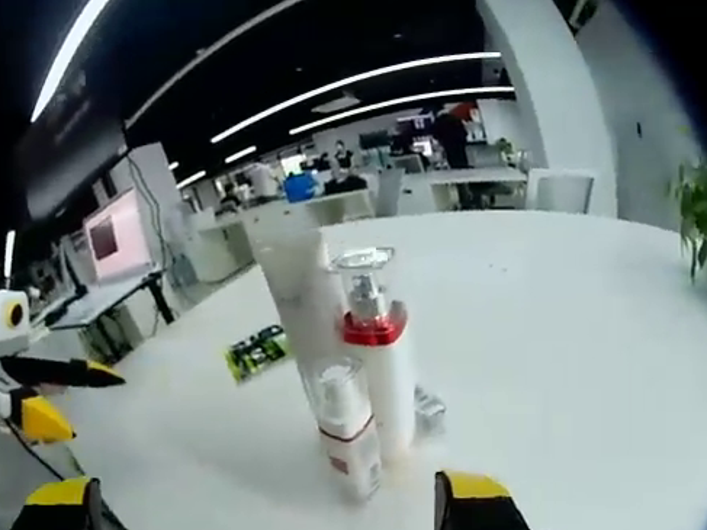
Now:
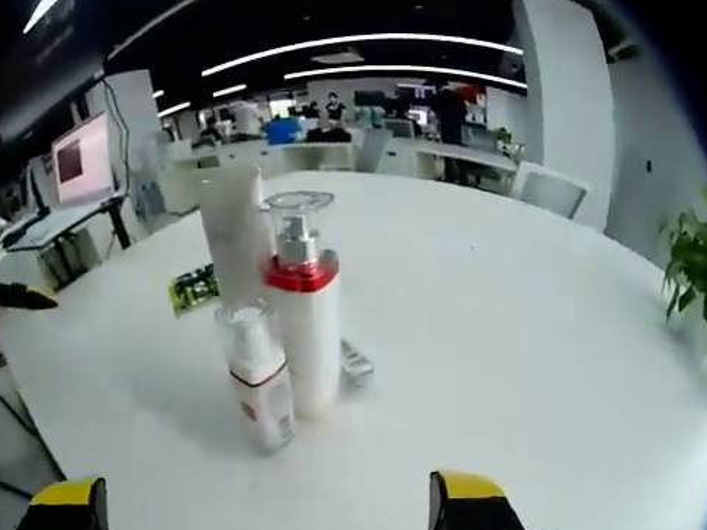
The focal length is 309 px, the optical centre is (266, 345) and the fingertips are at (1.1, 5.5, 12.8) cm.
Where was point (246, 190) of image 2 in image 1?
[310, 255]
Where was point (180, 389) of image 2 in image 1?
[256, 453]
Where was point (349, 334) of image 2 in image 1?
[419, 378]
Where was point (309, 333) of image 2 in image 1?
[387, 382]
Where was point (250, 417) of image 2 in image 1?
[341, 471]
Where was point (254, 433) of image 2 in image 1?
[345, 486]
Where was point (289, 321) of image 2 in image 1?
[369, 374]
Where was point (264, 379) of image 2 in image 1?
[356, 433]
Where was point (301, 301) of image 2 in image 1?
[377, 354]
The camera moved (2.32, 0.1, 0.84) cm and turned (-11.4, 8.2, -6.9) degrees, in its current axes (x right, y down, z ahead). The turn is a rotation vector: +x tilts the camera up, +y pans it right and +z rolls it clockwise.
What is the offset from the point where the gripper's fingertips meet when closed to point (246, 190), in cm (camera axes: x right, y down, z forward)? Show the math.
Match in image 1: (310, 255)
Lens distortion: too large to triangulate
Depth by eye ≈ 16.1 cm
Right of the camera ≈ -1.1 cm
Down from the camera ≈ -8.9 cm
Offset = (right, down, depth) − fingertips = (-1.1, -8.9, 16.1) − (1.1, 5.5, 12.8) = (-2.2, -14.4, 3.3) cm
If I closed now, would that point be between the fingertips? no
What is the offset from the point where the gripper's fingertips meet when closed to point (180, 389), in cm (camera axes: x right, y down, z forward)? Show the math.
Match in image 1: (256, 453)
Lens distortion: too large to triangulate
Depth by eye ≈ 29.4 cm
Right of the camera ≈ -8.4 cm
Down from the camera ≈ 4.4 cm
Offset = (right, down, depth) − fingertips = (-8.4, 4.4, 29.4) − (1.1, 5.5, 12.8) = (-9.5, -1.1, 16.6) cm
If I closed now, would that point be between the fingertips? no
